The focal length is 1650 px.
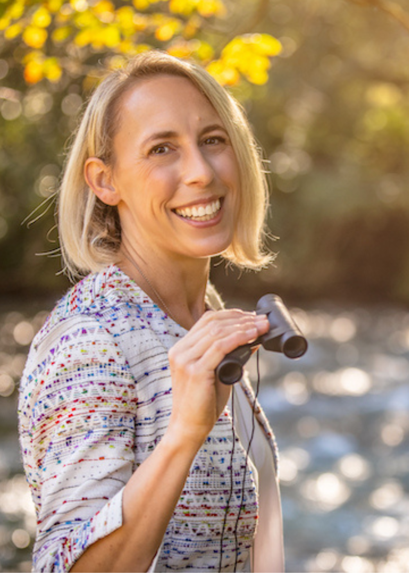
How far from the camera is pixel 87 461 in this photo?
10.1 feet

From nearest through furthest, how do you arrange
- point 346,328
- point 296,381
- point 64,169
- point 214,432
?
point 214,432 < point 64,169 < point 296,381 < point 346,328

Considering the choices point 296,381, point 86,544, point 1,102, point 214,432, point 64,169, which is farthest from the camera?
point 296,381

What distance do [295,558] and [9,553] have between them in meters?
2.03

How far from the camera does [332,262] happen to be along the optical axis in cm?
2872

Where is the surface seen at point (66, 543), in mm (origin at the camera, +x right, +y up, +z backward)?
(-255, -476, -3062)

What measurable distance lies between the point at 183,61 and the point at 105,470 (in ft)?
4.29

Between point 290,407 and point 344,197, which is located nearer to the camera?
point 290,407

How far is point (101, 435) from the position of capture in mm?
3090

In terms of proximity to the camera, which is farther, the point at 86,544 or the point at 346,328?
the point at 346,328

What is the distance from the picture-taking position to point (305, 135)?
30.2 m

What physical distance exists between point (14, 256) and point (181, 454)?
2566cm

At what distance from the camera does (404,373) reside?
19922 mm

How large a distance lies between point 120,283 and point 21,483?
1017cm

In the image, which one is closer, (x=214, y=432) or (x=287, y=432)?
(x=214, y=432)

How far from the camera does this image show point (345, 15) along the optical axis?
25.4 meters

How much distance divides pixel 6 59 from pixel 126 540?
606 centimetres

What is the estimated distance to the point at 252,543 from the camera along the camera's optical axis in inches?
150

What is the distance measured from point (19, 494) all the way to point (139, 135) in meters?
9.84

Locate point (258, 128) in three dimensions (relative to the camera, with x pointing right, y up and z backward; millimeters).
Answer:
(936, 2724, -28547)

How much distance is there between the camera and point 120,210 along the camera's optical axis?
4.10 meters

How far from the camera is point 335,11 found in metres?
25.2

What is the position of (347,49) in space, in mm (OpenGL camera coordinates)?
(2299, 3823, -26656)
